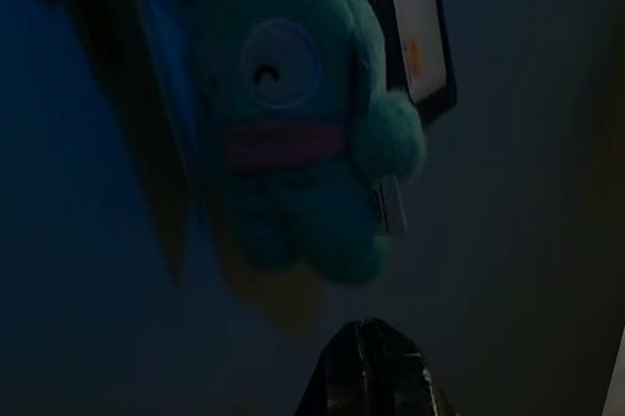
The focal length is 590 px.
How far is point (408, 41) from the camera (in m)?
0.20
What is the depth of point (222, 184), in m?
0.18
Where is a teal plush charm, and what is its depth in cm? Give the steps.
Pixel: (306, 126)
Edges: (208, 142), (385, 73)
Size in the image = sqrt((385 - 208)^2 + (142 - 73)^2) = 190 px
True size: about 5.7 cm
Distance = focal length * true size / size in the image = 590 * 5.7 / 190 = 17.7 cm
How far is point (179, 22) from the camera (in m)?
0.18
